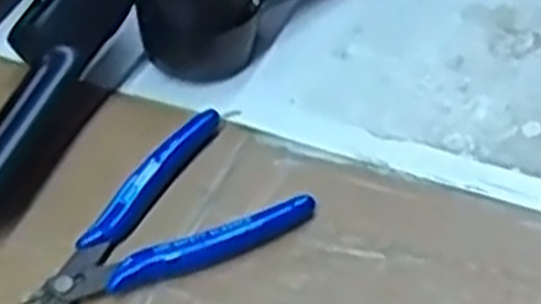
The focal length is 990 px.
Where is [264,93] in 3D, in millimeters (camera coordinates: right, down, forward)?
(-3, -29, 495)

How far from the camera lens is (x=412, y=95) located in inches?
18.99

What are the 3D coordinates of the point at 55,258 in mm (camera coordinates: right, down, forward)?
(-93, 46, 437)

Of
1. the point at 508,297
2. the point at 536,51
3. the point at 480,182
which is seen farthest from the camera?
the point at 536,51

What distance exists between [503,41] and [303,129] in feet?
0.377

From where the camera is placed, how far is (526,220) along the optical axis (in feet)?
1.385

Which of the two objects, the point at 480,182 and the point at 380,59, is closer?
the point at 480,182

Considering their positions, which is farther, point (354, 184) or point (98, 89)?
point (98, 89)

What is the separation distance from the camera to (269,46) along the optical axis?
526mm

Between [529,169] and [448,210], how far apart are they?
0.144ft

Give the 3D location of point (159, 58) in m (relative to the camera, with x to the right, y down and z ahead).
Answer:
(-0.056, -0.047, 0.507)

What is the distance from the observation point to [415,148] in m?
0.457

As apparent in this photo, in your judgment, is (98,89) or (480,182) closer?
(480,182)

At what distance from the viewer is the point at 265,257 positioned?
0.425 meters

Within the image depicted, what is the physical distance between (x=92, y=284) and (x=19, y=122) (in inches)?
3.67

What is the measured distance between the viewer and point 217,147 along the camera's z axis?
1.557 ft

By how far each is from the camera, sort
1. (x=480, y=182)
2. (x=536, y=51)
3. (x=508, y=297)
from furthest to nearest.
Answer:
(x=536, y=51)
(x=480, y=182)
(x=508, y=297)

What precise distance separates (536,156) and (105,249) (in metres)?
0.196

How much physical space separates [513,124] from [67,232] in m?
0.210

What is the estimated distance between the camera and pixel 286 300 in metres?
0.409

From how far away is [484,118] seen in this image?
46.5cm

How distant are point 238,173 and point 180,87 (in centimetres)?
6.6

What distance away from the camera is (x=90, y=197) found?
0.457m
